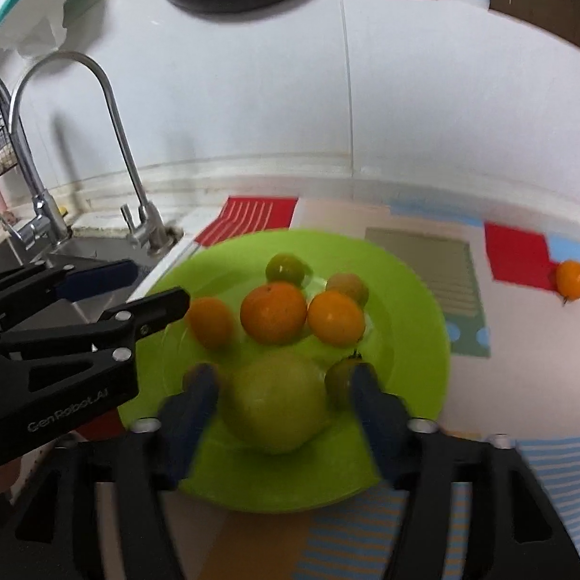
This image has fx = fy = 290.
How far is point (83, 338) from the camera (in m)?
0.094
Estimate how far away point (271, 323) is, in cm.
17.2
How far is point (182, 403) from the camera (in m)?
0.086
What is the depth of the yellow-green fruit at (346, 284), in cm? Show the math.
Actual span ≈ 3.1 cm
Edge pixels: (330, 276), (368, 295)
Span in pixels = √((368 - 330)² + (295 - 276)²) = 42 px
Distance = focal length × actual span / span in pixels = 290 × 3.1 / 42 = 21.4 cm
